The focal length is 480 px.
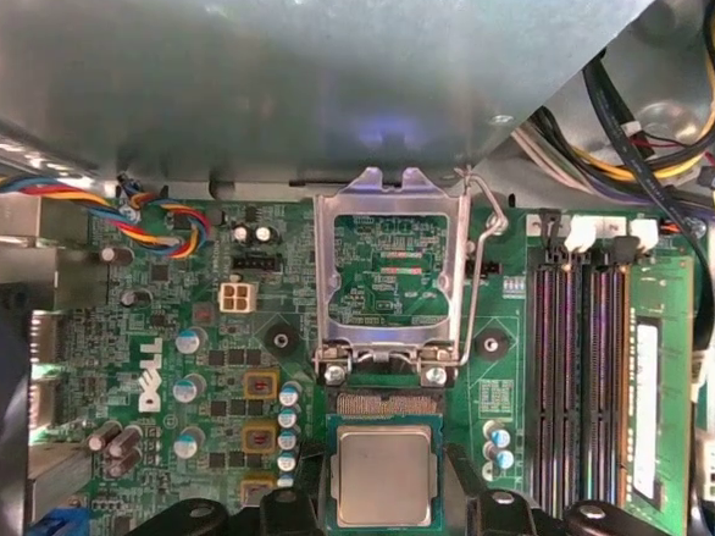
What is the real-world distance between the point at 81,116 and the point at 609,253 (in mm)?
160

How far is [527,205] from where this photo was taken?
186 millimetres

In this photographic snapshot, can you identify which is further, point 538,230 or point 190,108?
point 538,230

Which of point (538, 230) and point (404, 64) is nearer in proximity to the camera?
point (404, 64)

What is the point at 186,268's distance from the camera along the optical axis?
0.570 ft

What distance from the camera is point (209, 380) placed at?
0.172 m

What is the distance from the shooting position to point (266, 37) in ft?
0.243

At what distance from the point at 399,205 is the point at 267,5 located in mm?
90

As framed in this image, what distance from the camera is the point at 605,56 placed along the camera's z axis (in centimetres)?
18.9

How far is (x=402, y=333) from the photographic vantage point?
0.169 metres

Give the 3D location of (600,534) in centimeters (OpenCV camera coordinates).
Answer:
(4.9, 5.4, 9.7)

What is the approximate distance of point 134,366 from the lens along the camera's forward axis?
0.172 meters

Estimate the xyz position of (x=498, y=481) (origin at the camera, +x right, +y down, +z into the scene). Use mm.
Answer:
(51, 77, 172)

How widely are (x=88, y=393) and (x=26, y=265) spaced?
0.055m

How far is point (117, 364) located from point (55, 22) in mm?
131

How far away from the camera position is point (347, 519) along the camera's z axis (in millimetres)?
155

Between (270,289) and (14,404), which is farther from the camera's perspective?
(270,289)

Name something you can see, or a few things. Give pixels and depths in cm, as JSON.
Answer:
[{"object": "green motherboard", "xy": [187, 338], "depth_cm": 16.5}, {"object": "cpu", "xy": [384, 474], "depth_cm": 15.4}]
